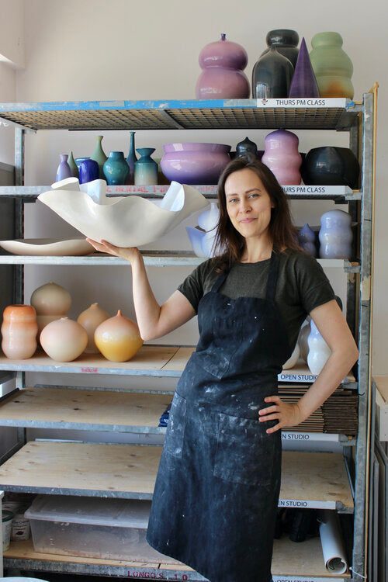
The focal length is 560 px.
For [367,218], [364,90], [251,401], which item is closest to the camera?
[251,401]

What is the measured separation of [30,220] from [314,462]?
179 centimetres

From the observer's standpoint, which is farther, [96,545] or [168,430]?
[96,545]

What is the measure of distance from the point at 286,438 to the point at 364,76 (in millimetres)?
1632

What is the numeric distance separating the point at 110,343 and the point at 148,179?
2.25 ft

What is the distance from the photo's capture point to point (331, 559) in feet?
7.22

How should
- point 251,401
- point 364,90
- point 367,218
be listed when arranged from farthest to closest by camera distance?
point 364,90
point 367,218
point 251,401

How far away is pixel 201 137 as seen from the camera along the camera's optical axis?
2.68 m

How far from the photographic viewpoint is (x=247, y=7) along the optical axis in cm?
260

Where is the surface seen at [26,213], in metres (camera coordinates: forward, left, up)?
(2.84, 0.84, 0.39)

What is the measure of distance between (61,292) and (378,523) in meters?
1.65

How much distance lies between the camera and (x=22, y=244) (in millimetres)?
2348

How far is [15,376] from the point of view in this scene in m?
2.81

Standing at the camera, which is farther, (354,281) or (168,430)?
(354,281)

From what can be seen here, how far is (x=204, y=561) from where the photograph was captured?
153cm

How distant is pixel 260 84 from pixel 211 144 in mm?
286

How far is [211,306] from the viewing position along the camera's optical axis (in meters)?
1.54

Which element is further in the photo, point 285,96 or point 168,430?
point 285,96

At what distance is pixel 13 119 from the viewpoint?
8.05ft

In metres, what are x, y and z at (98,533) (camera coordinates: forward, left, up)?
(2.39, 0.40, -1.03)

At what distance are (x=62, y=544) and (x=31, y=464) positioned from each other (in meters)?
0.36

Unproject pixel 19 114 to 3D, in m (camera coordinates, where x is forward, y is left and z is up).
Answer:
(2.35, 0.73, 0.74)

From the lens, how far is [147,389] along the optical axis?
110 inches
